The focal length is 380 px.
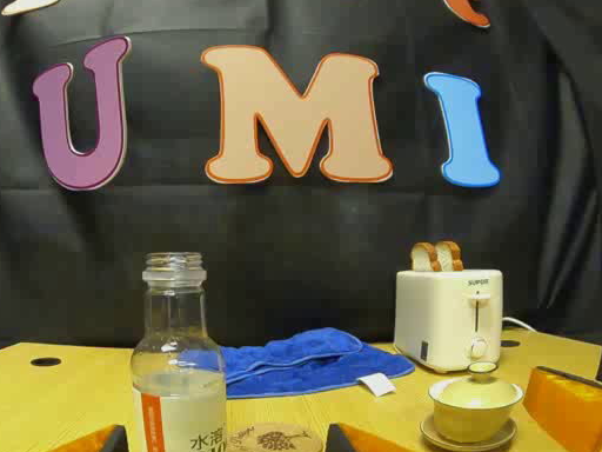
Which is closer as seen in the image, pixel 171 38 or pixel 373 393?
pixel 373 393

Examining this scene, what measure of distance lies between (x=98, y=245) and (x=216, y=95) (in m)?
0.361

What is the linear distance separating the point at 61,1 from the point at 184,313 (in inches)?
34.66

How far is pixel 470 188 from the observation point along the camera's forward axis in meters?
0.712

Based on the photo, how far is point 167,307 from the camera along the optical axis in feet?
0.644

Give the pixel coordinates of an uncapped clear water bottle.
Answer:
(179, 392)

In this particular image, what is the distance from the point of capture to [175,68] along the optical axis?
0.607 meters

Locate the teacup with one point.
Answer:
[473,406]

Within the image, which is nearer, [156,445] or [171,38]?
[156,445]

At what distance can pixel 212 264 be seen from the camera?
60.2cm

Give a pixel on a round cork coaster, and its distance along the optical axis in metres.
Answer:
(274,444), 0.278 metres

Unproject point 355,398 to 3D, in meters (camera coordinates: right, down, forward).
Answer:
(0.073, 0.225, 0.398)

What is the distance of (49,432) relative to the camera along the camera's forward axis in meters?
0.245

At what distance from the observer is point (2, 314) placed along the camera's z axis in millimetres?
515

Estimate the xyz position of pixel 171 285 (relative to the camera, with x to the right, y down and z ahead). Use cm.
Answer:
(-7.2, 3.7, 19.7)

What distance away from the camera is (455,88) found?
2.418 feet

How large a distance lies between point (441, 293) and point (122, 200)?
1.707ft

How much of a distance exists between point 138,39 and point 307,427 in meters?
0.767

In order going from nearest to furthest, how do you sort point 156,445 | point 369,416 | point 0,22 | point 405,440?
point 156,445, point 405,440, point 369,416, point 0,22

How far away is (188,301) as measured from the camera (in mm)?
201
